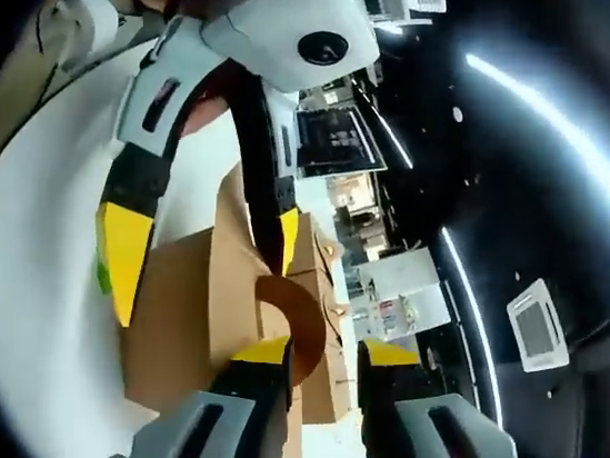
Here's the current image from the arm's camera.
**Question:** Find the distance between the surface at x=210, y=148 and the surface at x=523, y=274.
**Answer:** about 296.7 centimeters

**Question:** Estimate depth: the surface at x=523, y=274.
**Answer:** about 170.4 centimeters

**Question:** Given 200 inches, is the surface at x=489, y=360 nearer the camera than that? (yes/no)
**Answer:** yes

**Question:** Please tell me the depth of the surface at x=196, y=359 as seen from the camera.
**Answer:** about 8.6 centimeters

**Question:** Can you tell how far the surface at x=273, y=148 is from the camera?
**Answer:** about 13.6 centimeters

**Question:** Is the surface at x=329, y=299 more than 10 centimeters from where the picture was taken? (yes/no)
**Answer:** yes

